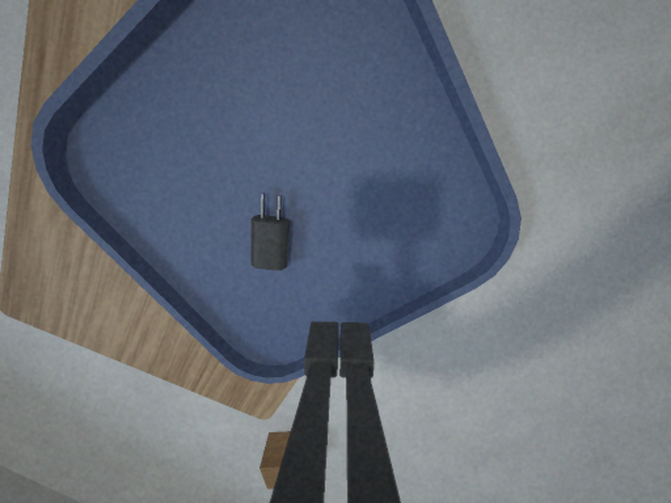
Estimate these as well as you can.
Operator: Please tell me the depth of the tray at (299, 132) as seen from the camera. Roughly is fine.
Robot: About 0.19m
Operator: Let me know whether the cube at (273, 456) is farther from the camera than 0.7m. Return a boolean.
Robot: False
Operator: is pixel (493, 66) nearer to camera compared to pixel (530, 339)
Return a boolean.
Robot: True
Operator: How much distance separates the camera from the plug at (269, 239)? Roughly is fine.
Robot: About 0.20m
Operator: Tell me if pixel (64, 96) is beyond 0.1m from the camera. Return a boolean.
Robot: True
